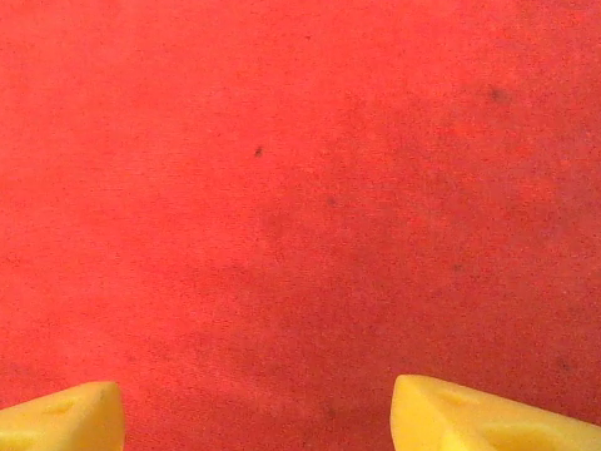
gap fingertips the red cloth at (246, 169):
69 millimetres
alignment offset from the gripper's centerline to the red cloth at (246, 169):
left by 3 millimetres; up by 24 millimetres
